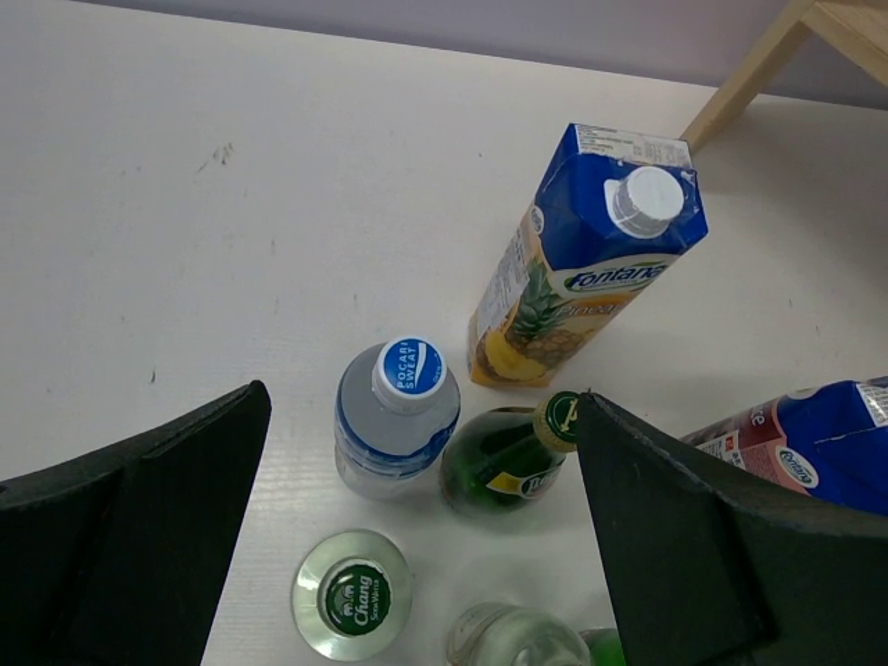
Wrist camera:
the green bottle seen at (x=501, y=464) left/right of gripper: right
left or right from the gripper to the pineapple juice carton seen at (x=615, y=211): right
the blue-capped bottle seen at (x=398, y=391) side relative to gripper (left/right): left
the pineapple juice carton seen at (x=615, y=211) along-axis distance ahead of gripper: 12.7 cm
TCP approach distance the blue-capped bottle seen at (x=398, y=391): 4.1 cm
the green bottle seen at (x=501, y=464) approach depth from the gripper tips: 5.8 cm
